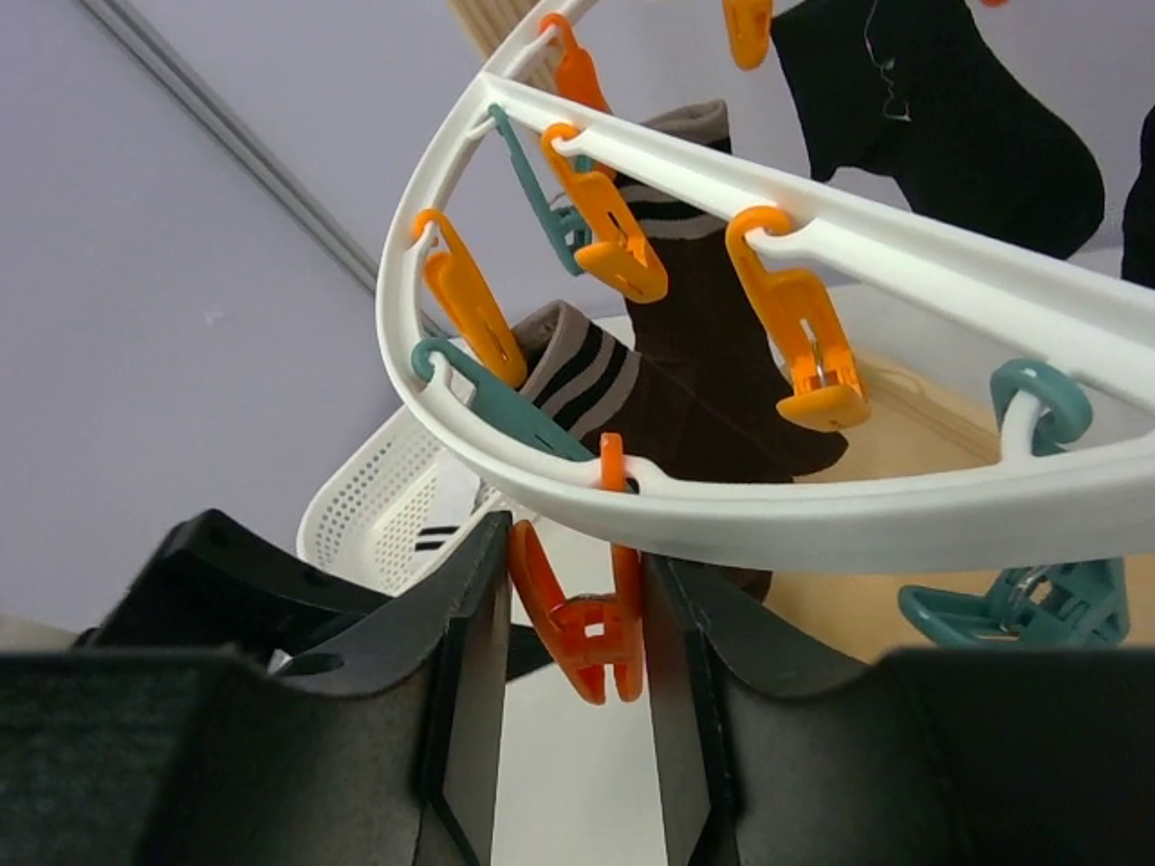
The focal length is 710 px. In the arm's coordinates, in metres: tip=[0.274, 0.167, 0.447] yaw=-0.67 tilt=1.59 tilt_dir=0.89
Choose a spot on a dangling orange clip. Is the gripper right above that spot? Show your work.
Dangling orange clip: pixel (563, 621)
Where the gripper would land: (576, 532)
Error right in the image ≈ -0.010 m
Error up in the image ≈ -0.013 m
Image right, in the arm's axes = (cos(yaw), sin(yaw)) = (cos(-0.67), sin(-0.67)) = (0.784, -0.621)
Image up, in the arm's axes = (-sin(yaw), cos(yaw)) = (0.621, 0.784)
Move = error right × image right + error up × image up = -0.010 × (0.784, -0.621) + (-0.013) × (0.621, 0.784) = (-0.016, -0.004) m
Goal = tip + move = (0.274, 0.167) + (-0.016, -0.004) = (0.258, 0.163) m
Distance to move = √((-0.016)² + (-0.004)²) = 0.016 m
Lined up (within 0.02 m)? 0.016 < 0.02, so yes
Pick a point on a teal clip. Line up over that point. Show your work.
Teal clip: pixel (567, 233)
Where the gripper would land: (576, 532)
Error right in the image ≈ -0.011 m
Error up in the image ≈ 0.136 m
Image right, in the arm's axes = (cos(yaw), sin(yaw)) = (cos(-0.67), sin(-0.67)) = (0.784, -0.621)
Image up, in the arm's axes = (-sin(yaw), cos(yaw)) = (0.621, 0.784)
Move = error right × image right + error up × image up = -0.011 × (0.784, -0.621) + 0.136 × (0.621, 0.784) = (0.076, 0.113) m
Goal = tip + move = (0.274, 0.167) + (0.076, 0.113) = (0.350, 0.280) m
Distance to move = √(0.076² + 0.113²) = 0.136 m
Lined up already (within 0.02 m)? 0.136 ≥ 0.02, so no
